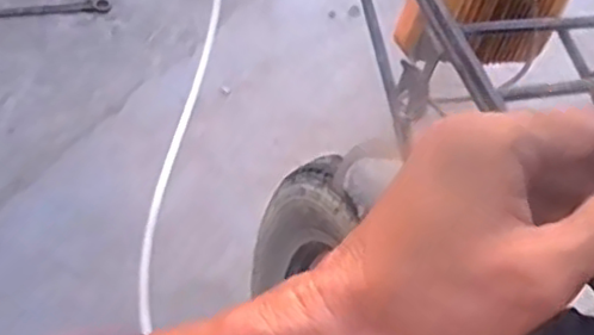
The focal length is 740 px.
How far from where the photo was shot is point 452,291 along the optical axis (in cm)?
26.7

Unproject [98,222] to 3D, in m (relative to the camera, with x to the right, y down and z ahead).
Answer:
(-0.273, 0.076, 0.991)

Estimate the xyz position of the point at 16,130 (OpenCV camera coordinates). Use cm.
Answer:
(-44.6, -5.6, 111.6)

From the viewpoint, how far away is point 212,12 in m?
1.292

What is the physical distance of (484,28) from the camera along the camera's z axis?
39.8cm

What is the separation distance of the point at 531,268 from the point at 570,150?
0.053m

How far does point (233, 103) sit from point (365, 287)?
2.942 feet

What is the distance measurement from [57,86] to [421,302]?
101.4 cm

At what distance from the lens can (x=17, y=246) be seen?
38.74 inches

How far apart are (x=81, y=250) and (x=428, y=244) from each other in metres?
0.795

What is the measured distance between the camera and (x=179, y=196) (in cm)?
106.5

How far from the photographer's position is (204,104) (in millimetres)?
1144

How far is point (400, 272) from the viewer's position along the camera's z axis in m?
0.277

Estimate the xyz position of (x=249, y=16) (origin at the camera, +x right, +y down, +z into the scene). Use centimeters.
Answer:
(-8.5, -27.0, 129.5)

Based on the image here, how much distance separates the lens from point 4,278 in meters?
0.967

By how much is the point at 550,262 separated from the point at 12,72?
1.088 meters

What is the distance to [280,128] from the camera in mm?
1127
